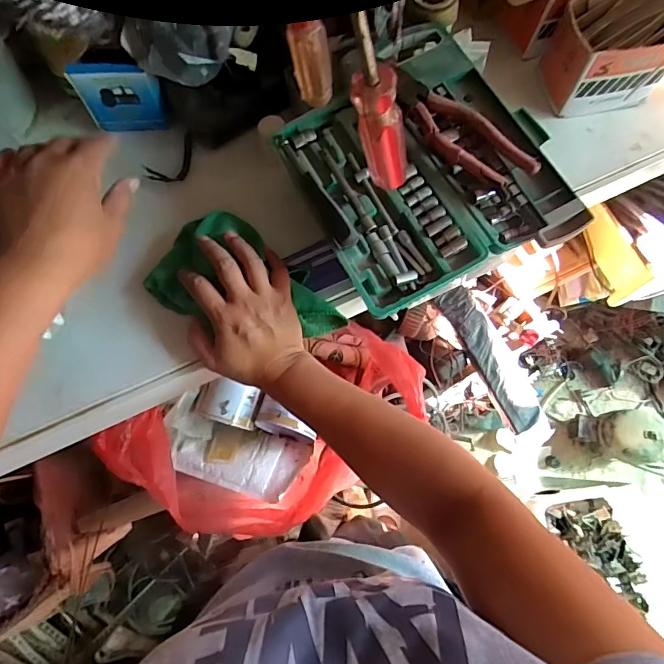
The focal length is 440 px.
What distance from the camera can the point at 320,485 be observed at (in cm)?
60.2

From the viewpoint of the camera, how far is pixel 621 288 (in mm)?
883

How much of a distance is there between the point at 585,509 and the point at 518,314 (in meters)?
0.41

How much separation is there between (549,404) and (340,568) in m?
1.24

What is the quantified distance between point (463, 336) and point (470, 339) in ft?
0.04

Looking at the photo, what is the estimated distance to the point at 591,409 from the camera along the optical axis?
4.661 feet

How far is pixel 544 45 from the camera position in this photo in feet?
1.78

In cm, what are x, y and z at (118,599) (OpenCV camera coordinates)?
(-59.5, 74.8, 123.1)

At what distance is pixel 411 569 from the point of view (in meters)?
0.42

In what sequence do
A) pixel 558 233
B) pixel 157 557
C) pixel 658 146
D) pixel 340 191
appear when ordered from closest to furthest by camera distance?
pixel 558 233 < pixel 340 191 < pixel 658 146 < pixel 157 557

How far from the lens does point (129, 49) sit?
0.46m

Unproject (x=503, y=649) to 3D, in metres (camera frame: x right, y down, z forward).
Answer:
(0.086, 0.159, 0.221)

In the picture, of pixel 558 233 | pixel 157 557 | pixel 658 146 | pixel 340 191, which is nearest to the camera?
pixel 558 233

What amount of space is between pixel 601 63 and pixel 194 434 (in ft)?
2.22

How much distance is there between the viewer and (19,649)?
3.500ft

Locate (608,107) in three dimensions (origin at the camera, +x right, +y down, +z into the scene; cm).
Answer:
(34.0, -27.6, 54.1)

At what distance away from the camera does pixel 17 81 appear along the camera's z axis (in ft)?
1.72

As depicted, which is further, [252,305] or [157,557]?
[157,557]

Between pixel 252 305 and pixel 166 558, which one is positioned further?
pixel 166 558

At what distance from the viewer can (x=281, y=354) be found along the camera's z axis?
1.441 feet

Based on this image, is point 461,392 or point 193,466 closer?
point 193,466

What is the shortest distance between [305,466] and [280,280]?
0.34 m

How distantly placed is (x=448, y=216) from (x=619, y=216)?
641 mm
